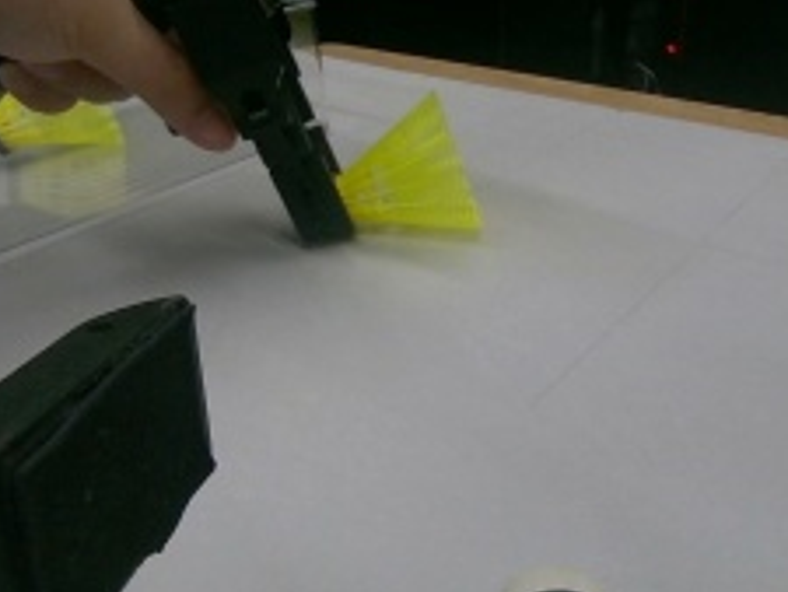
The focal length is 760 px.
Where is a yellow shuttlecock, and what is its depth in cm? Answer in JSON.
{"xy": [404, 187], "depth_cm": 33.1}
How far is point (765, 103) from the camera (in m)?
1.684
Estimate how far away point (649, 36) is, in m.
1.858
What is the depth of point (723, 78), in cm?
174.4
